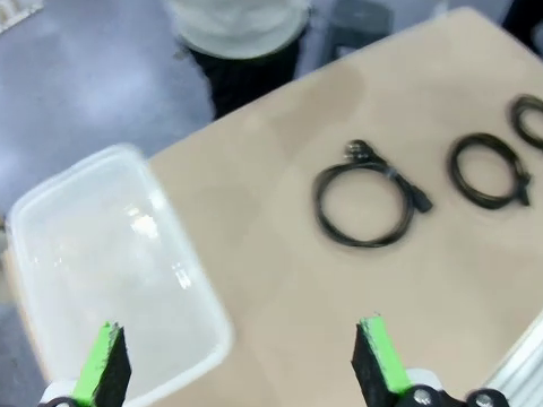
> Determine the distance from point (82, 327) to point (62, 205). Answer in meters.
around 0.182 meters
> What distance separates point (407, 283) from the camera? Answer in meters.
around 0.560 meters
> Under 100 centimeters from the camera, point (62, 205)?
yes
